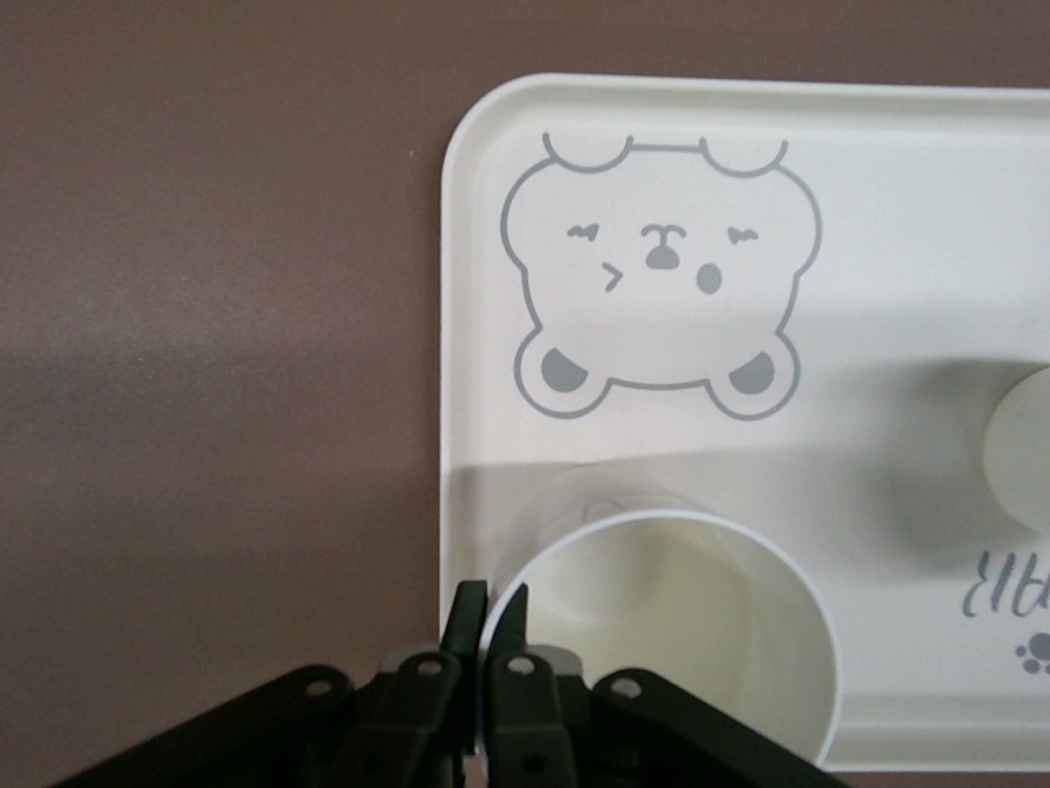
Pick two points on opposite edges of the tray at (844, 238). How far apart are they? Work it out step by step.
True size ≈ 18.1 cm
Edge pixels: (442, 422), (985, 422)
Size in pixels = 985 - 442 = 543 px
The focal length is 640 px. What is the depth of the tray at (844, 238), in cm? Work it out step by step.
Depth = focal length × true size / size in pixels = 640 × 18.1 / 543 = 21.3 cm
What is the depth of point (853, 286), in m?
0.206
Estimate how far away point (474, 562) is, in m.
0.208
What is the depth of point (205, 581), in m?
0.213
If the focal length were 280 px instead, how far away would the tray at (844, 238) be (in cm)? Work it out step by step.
Depth = focal length × true size / size in pixels = 280 × 18.1 / 543 = 9.3 cm
